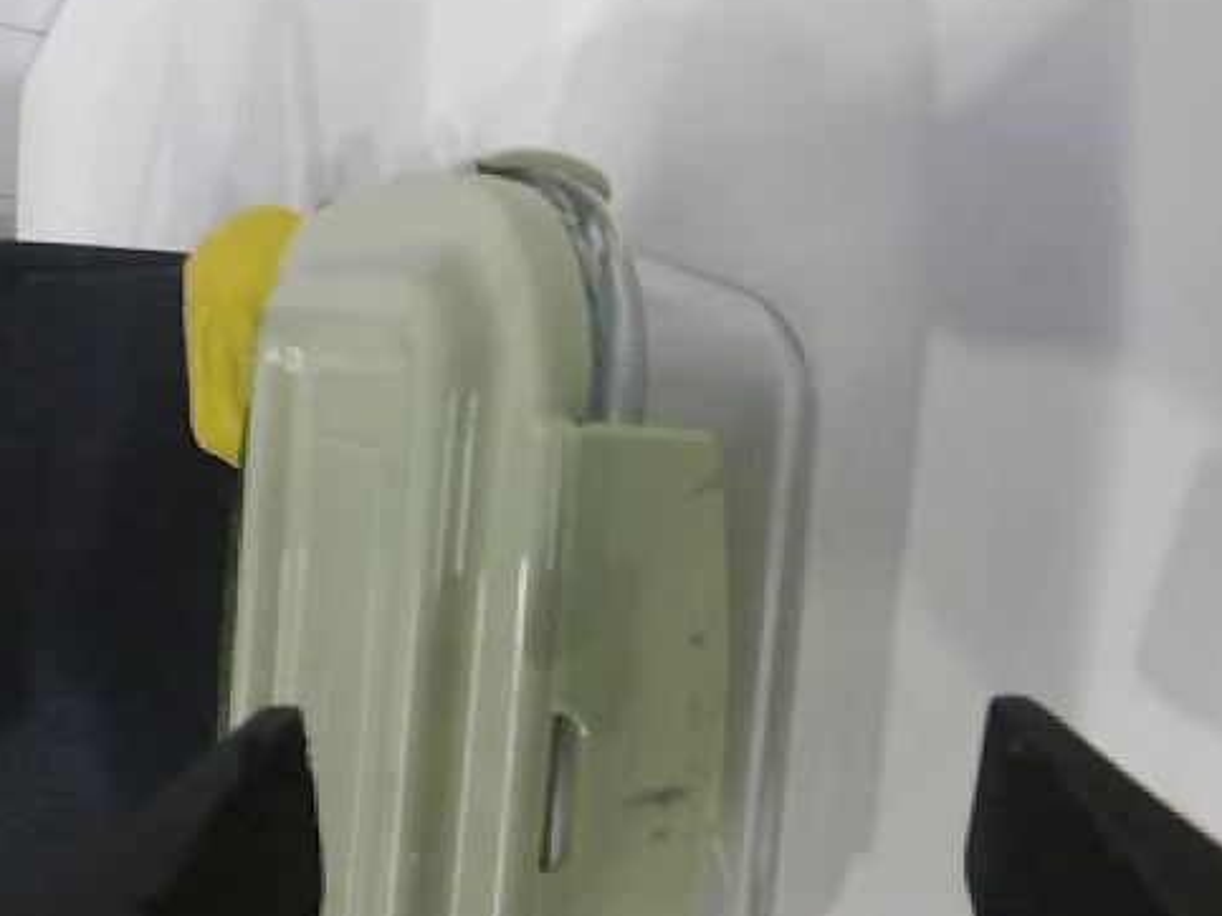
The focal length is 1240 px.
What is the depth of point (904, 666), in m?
0.17
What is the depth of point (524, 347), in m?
0.14
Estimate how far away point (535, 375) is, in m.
0.14
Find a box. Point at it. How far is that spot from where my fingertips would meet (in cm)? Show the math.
Where the fingertips would meet: pixel (636, 784), depth: about 12.1 cm
Box: pixel (489, 697), depth: about 14.5 cm
Ahead = object depth - fingertip depth = 14.5 - 12.1 = 2.4 cm
Right of the fingertips: about -1.7 cm
Down from the fingertips: about -0.5 cm
Distance = sqrt(ahead^2 + right^2 + down^2) = sqrt(2.4^2 + (-1.7)^2 + (-0.5)^2) = 3.0 cm
